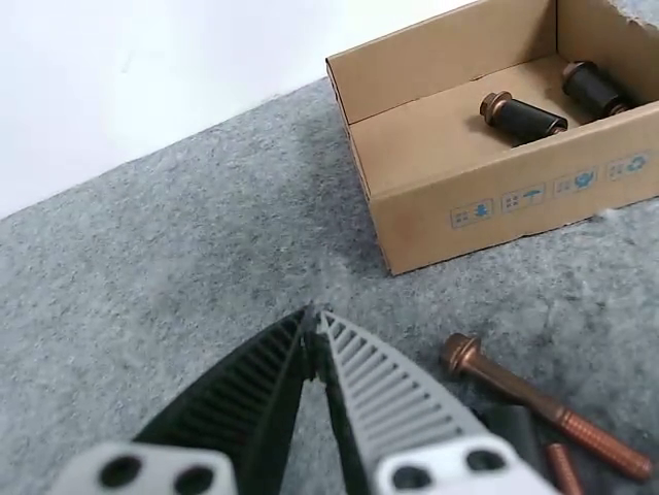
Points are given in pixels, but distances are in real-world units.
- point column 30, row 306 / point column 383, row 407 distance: 30.4 centimeters.
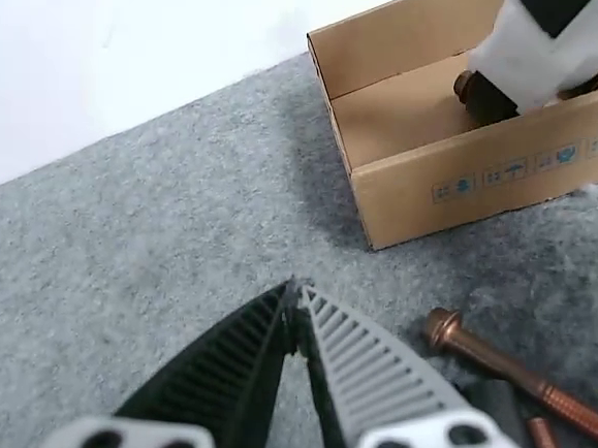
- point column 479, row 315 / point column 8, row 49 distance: 37.1 centimeters.
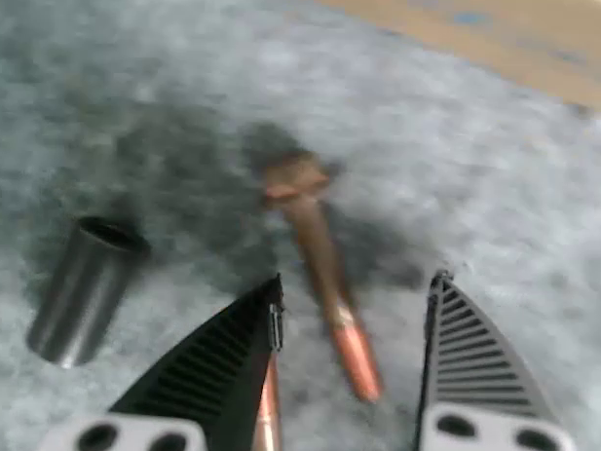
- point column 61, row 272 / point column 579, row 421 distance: 16.0 centimeters.
